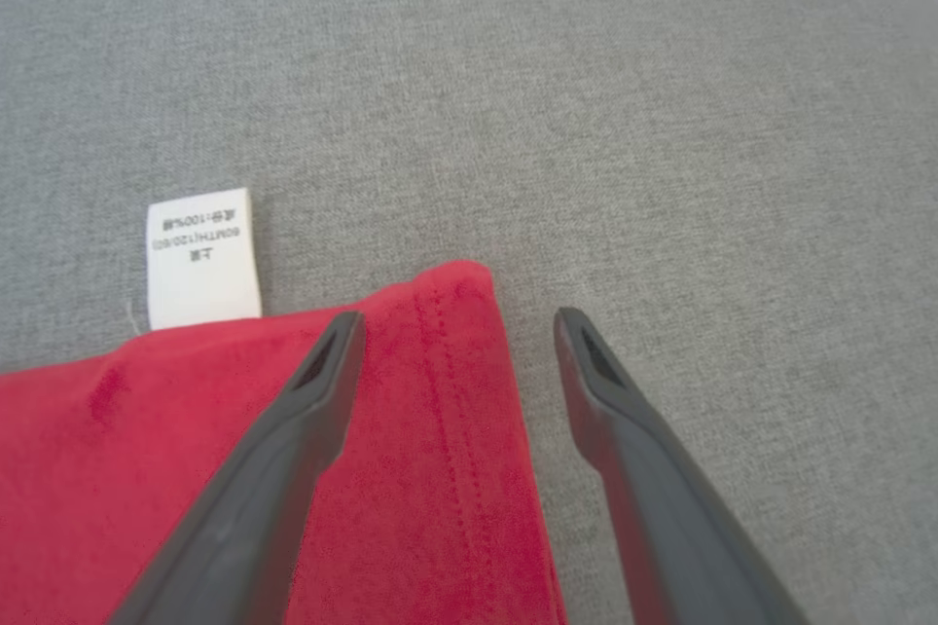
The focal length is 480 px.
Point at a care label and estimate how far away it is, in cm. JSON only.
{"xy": [199, 243], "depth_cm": 11.5}
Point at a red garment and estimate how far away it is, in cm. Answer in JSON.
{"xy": [31, 472], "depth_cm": 9.8}
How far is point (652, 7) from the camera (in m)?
0.141
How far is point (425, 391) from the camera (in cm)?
10.7
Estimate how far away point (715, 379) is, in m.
0.112
